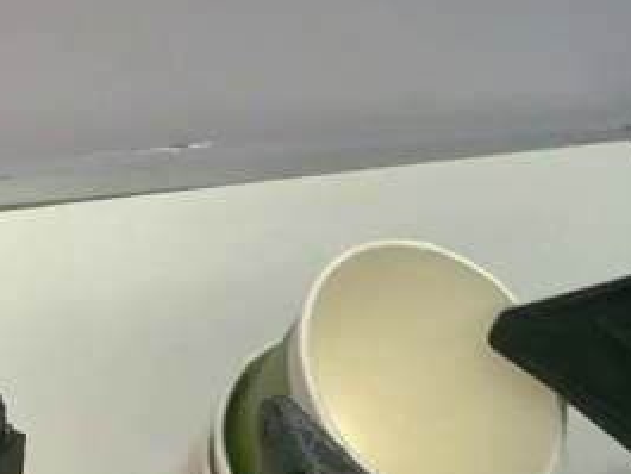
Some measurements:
the surface at 563,65 z distance from camera (m)	0.831
depth reading for the surface at 455,53 (m)	0.757
the surface at 198,101 z-depth (m)	0.687
the surface at 513,429 → the surface at 567,189 length (m)	0.586
estimated depth of the surface at 394,353 (m)	0.339
